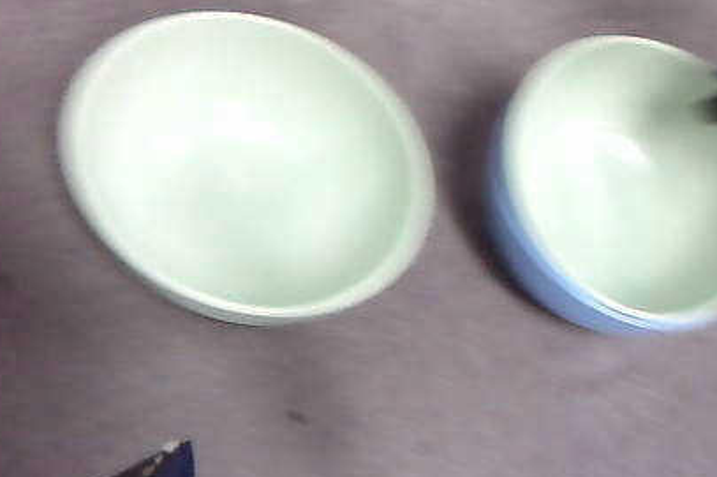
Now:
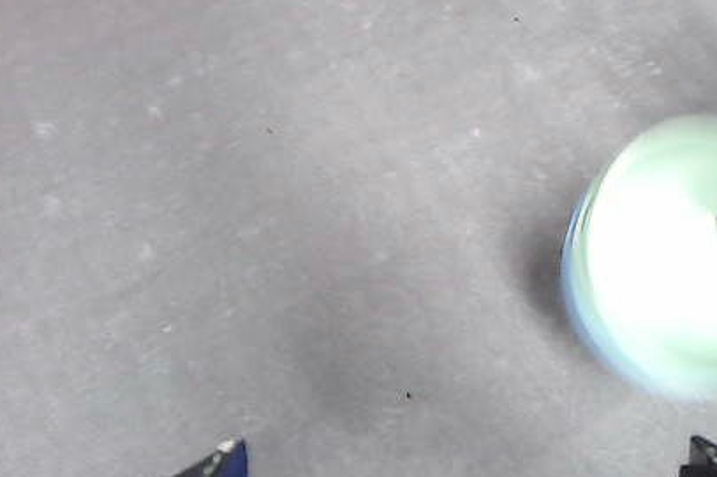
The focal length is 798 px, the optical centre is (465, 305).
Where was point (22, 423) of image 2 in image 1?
out of view
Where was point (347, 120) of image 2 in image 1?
out of view
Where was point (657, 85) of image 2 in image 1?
out of view
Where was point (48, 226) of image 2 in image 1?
out of view
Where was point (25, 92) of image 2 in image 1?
out of view
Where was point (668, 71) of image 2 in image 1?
out of view
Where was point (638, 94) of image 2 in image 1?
out of view
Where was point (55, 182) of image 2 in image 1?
out of view
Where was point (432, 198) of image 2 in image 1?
out of view
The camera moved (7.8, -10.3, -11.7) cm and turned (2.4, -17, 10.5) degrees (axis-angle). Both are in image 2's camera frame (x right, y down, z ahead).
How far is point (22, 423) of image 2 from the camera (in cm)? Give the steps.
Same point in image 1: out of view, so can't triangulate
Estimated depth ≈ 50.1 cm
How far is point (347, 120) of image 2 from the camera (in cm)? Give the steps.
Same point in image 1: out of view, so can't triangulate
Estimated depth ≈ 62.2 cm
